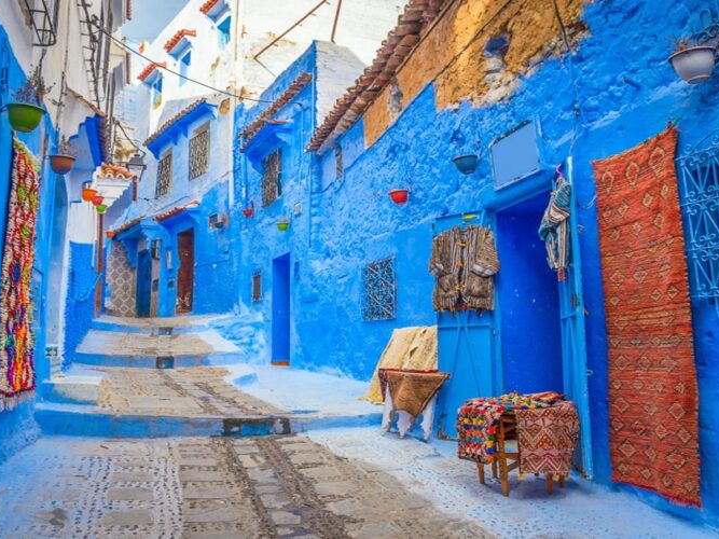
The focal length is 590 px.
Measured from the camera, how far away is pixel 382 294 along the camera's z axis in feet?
29.1

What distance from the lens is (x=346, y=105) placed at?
9.82 meters

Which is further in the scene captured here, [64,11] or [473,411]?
[64,11]

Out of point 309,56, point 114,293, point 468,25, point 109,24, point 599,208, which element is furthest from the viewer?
point 114,293

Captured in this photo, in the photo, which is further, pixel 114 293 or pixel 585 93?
pixel 114 293

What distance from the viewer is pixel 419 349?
282 inches

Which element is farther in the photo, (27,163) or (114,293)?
(114,293)

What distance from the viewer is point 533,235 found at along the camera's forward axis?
5937 mm

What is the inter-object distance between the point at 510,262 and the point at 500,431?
6.59 ft

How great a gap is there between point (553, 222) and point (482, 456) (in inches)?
71.6

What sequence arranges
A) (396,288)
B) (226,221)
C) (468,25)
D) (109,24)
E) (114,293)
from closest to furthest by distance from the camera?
(468,25) → (396,288) → (109,24) → (226,221) → (114,293)

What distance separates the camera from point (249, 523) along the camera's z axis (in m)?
3.69

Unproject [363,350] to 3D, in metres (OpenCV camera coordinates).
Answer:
(0.07, 1.31, 9.53)

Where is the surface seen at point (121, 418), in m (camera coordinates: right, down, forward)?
(-2.34, 1.46, 5.83)

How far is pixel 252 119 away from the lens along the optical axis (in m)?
16.0

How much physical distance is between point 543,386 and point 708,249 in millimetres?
2739

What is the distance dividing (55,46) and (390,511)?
5727 mm

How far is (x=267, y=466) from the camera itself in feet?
16.4

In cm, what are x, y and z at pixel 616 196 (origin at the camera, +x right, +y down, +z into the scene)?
(179, -51, 414)

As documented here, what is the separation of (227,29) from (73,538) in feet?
56.4

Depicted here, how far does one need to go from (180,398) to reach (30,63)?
4.37 meters

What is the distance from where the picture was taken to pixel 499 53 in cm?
597

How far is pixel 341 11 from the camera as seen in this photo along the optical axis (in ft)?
53.5
